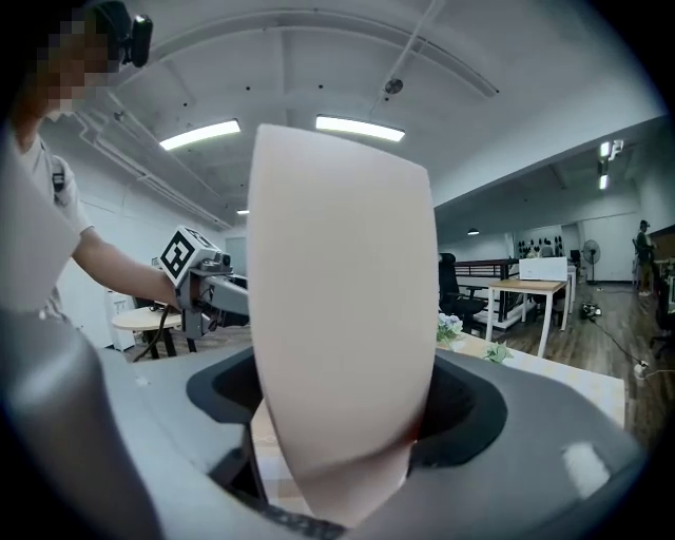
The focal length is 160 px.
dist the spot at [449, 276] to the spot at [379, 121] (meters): 2.900
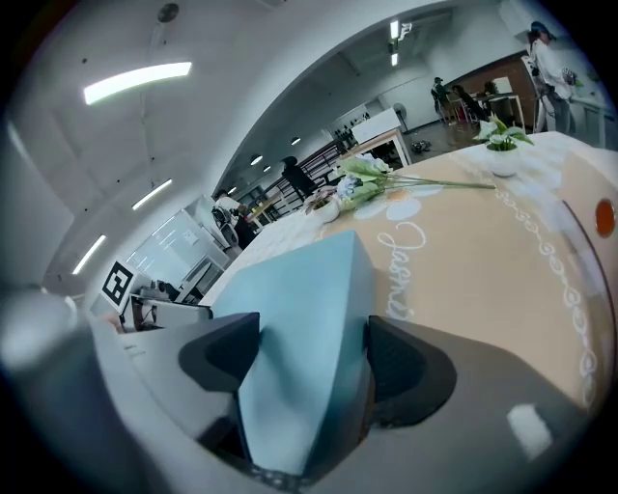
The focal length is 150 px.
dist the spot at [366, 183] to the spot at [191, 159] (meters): 5.713
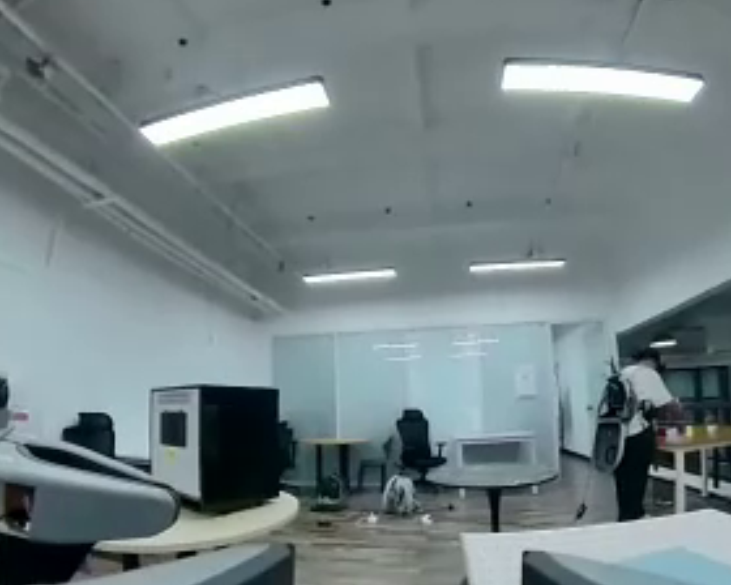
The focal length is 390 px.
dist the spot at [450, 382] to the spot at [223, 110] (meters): 4.580
